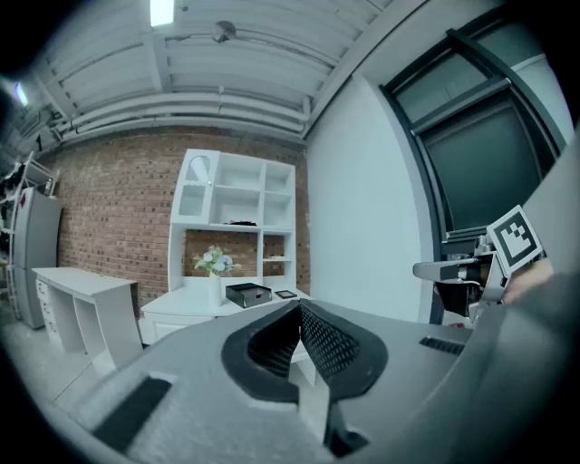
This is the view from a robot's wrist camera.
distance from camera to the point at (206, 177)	92.8 centimetres
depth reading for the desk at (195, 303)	65.4 centimetres
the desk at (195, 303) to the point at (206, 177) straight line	90.0 centimetres
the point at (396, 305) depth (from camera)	59.1 centimetres
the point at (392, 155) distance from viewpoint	64.5 centimetres
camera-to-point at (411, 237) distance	56.3 centimetres
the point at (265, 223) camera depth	131.3 centimetres
